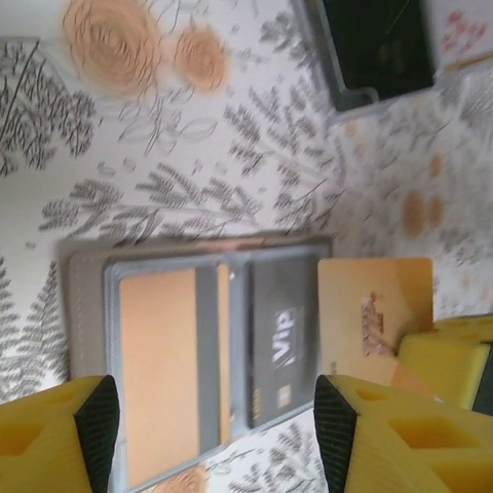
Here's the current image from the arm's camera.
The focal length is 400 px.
After mirroring the image left-to-right, would the beige card at (x=375, y=300) sit to the right or left of the black VIP card at (x=281, y=285)?
A) right B) left
B

Which side of the frame, left or right, holds the beige card at (x=375, y=300)?
A) left B) right
B

